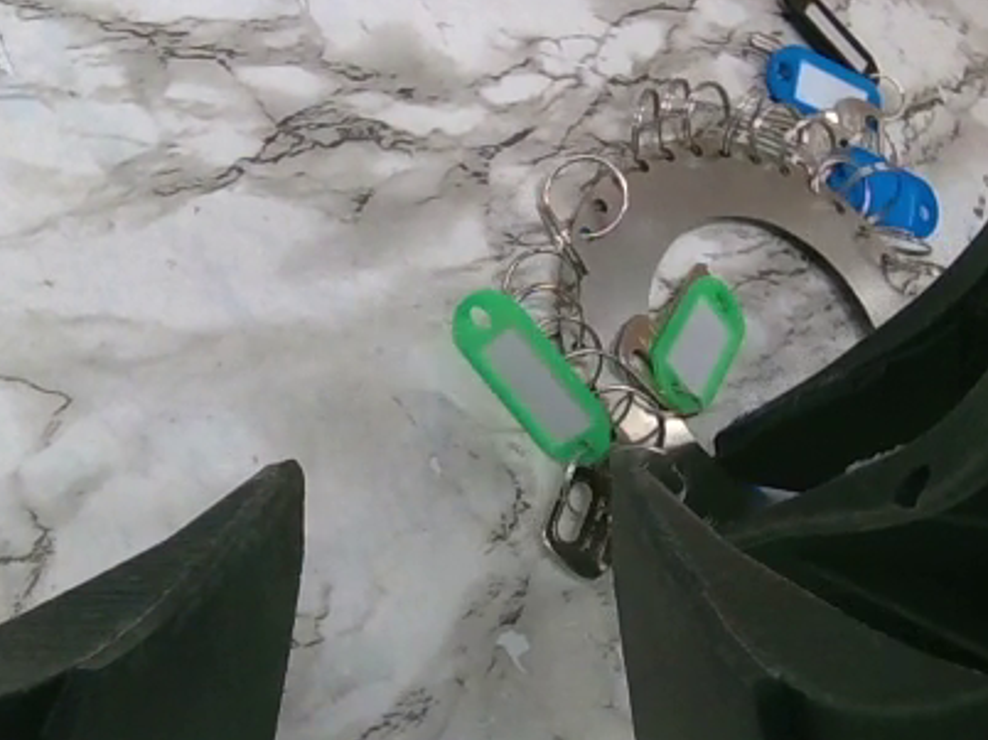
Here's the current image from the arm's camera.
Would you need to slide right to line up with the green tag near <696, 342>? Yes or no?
yes
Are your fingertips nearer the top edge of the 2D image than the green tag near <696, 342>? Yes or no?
no
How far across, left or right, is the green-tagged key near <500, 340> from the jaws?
right by 0.7 centimeters
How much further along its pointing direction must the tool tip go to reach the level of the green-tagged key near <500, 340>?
6.8 centimeters
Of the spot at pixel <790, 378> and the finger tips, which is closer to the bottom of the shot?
the finger tips
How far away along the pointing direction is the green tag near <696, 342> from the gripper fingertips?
9.2 centimeters
